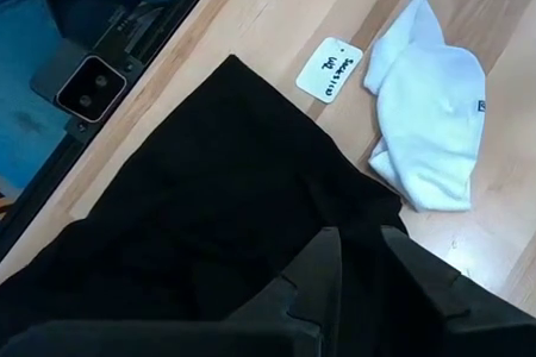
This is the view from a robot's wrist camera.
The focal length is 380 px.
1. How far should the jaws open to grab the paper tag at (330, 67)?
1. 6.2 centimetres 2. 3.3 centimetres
2
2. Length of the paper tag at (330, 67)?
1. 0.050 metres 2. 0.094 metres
1
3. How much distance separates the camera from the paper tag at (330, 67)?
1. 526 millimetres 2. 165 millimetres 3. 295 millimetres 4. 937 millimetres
3
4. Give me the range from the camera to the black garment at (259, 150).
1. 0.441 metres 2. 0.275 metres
2
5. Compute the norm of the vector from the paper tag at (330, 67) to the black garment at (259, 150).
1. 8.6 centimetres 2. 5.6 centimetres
1
